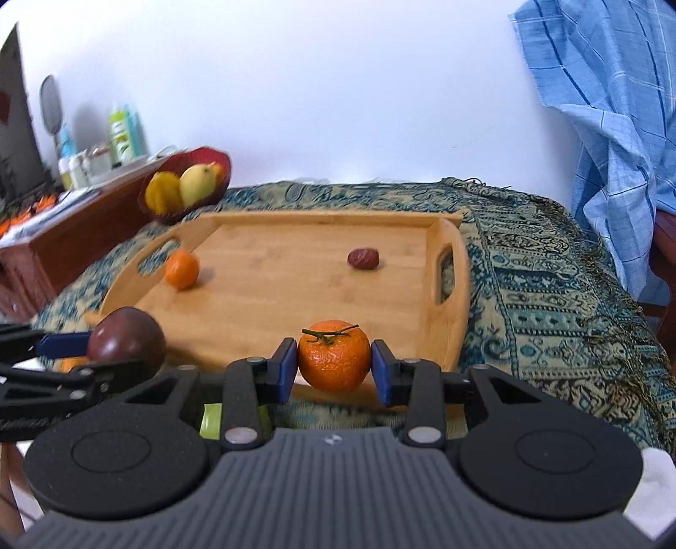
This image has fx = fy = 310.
From the camera, how far is the tangerine at (x=334, y=355)? Roughly is fine. ~5 inches
Is the point at (x=278, y=76) at less than 20 inches from the camera? no
does the point at (x=573, y=231) exceed 30 inches in distance from the camera no
